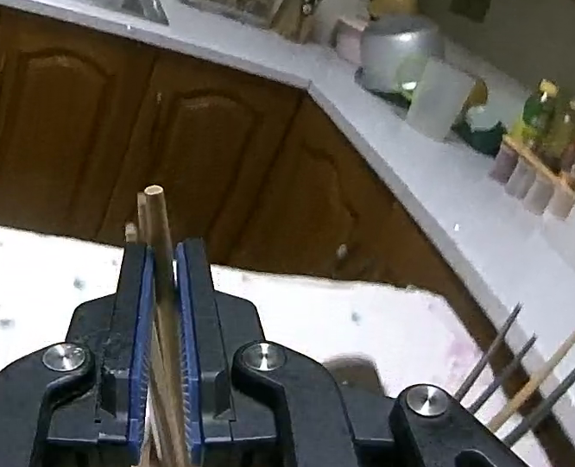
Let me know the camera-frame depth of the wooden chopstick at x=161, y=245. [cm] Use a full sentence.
From the viewpoint of this photo, the wooden chopstick at x=161, y=245 is 11.8 cm away.
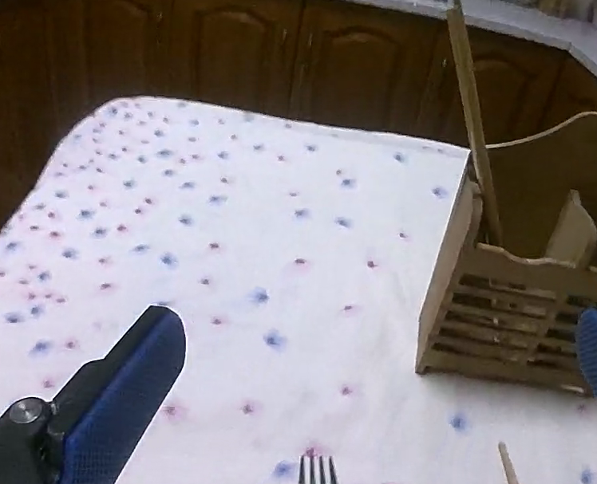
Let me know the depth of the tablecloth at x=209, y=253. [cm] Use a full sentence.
From the viewpoint of this photo, the tablecloth at x=209, y=253 is 39.5 cm away.
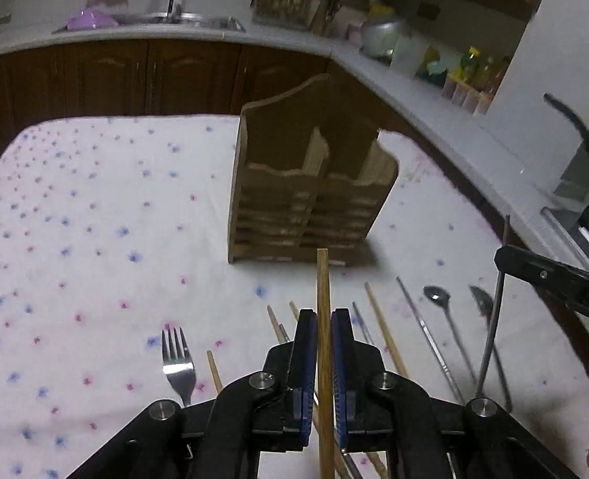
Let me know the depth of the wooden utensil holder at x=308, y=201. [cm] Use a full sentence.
From the viewpoint of this photo, the wooden utensil holder at x=308, y=201 is 29.5 cm away.
